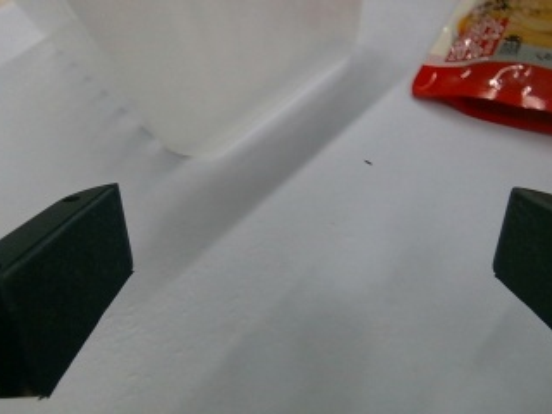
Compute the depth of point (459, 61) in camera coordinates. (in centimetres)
18.6 centimetres

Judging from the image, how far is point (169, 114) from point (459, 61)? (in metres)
0.145 metres

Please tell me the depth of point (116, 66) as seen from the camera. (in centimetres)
14.1 centimetres

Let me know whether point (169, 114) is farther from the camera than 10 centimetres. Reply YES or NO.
YES

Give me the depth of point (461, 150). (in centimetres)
17.0 centimetres

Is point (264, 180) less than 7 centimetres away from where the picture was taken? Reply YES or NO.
NO

